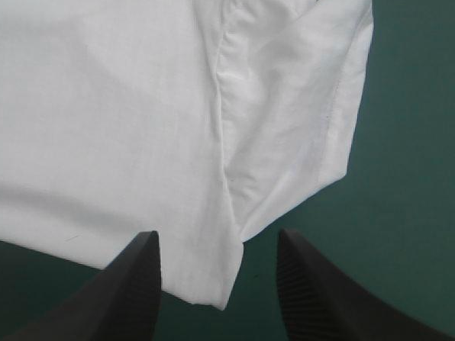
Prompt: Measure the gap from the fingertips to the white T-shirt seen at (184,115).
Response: approx. 18.6 cm

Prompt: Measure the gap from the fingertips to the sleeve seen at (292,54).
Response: approx. 18.1 cm

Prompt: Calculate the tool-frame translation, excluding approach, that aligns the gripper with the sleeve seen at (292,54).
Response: right by 5.5 cm, up by 4.8 cm

